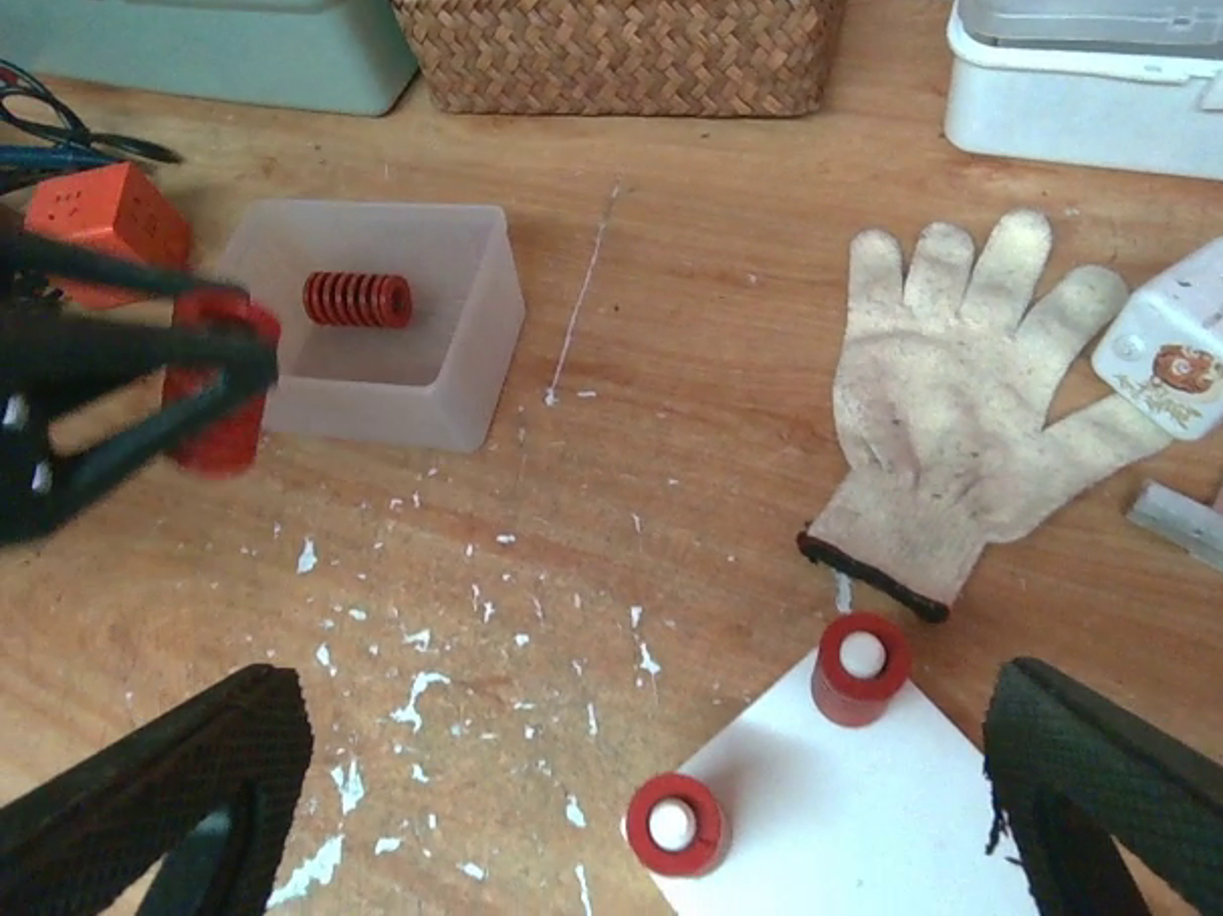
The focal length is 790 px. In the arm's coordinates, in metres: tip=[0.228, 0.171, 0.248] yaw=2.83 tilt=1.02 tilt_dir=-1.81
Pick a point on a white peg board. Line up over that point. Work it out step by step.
White peg board: pixel (854, 820)
Where the gripper would land: (723, 820)
Offset right in the image ≈ 0.044 m
Offset up in the image ≈ 0.004 m
Image right, in the arm's axes = (cos(yaw), sin(yaw)) = (cos(2.83), sin(2.83)) = (-0.952, 0.307)
Image up, in the arm's axes = (-sin(yaw), cos(yaw)) = (-0.307, -0.952)
Move = offset right * image right + offset up * image up = 0.044 * (-0.952, 0.307) + 0.004 * (-0.307, -0.952) = (-0.043, 0.010) m
Goal = tip + move = (0.228, 0.171) + (-0.043, 0.010) = (0.185, 0.181) m
Length of the move = sqrt((-0.043)^2 + 0.010^2) = 0.044 m
Lined up before moving (within 0.02 m)? 0.044 >= 0.02, so no
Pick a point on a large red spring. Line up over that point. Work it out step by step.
Large red spring: pixel (223, 450)
Where the gripper would land: (723, 820)
Offset right in the image ≈ -0.142 m
Offset up in the image ≈ 0.094 m
Image right, in the arm's axes = (cos(yaw), sin(yaw)) = (cos(2.83), sin(2.83)) = (-0.952, 0.307)
Image up, in the arm's axes = (-sin(yaw), cos(yaw)) = (-0.307, -0.952)
Move = offset right * image right + offset up * image up = -0.142 * (-0.952, 0.307) + 0.094 * (-0.307, -0.952) = (0.106, -0.133) m
Goal = tip + move = (0.228, 0.171) + (0.106, -0.133) = (0.334, 0.038) m
Length of the move = sqrt(0.106^2 + (-0.133)^2) = 0.170 m
Lined up before moving (within 0.02 m)? 0.170 >= 0.02, so no
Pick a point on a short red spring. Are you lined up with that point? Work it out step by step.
Short red spring: pixel (338, 299)
Where the gripper would land: (723, 820)
Offset right in the image ≈ -0.197 m
Offset up in the image ≈ 0.257 m
Image right, in the arm's axes = (cos(yaw), sin(yaw)) = (cos(2.83), sin(2.83)) = (-0.952, 0.307)
Image up, in the arm's axes = (-sin(yaw), cos(yaw)) = (-0.307, -0.952)
Move = offset right * image right + offset up * image up = -0.197 * (-0.952, 0.307) + 0.257 * (-0.307, -0.952) = (0.109, -0.305) m
Goal = tip + move = (0.228, 0.171) + (0.109, -0.305) = (0.337, -0.134) m
Length of the move = sqrt(0.109^2 + (-0.305)^2) = 0.324 m
Lined up (within 0.02 m)? 0.324 >= 0.02, so no
